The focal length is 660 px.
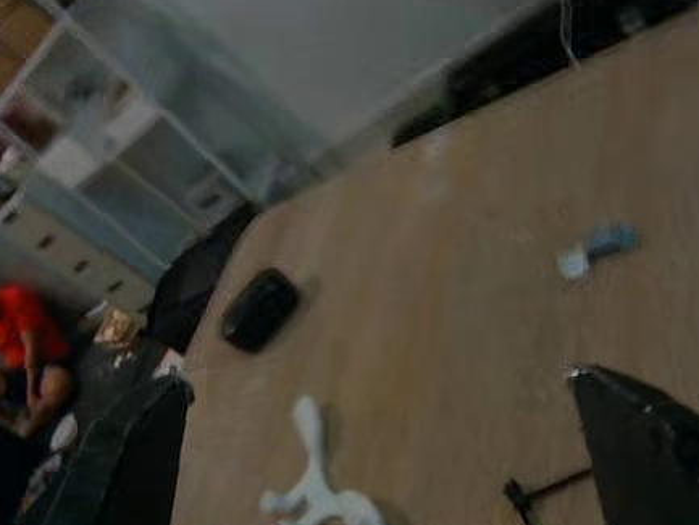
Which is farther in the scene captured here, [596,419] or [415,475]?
[415,475]

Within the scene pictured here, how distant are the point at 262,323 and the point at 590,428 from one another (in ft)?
1.200

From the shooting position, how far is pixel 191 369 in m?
0.516

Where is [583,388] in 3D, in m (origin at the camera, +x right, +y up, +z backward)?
(0.037, -0.020, -0.106)

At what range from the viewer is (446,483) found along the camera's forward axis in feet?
0.901

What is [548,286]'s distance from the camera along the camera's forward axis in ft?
0.994

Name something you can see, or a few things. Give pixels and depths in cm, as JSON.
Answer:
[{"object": "white Y-shaped plastic scrap", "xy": [318, 503], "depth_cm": 31.4}]

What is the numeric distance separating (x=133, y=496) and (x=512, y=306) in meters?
0.255

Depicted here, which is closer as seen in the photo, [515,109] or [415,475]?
[415,475]

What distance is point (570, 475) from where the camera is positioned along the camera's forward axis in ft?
0.783

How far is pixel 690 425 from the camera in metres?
0.082

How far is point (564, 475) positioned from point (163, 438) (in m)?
0.189

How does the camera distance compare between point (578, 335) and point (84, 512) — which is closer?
point (84, 512)

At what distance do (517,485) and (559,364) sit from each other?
53 millimetres

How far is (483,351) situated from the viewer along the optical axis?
1.007ft

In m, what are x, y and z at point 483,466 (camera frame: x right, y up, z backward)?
(0.054, -0.082, -0.267)

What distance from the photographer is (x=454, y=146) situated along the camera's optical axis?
17.14 inches

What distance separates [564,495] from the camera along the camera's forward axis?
23.5cm
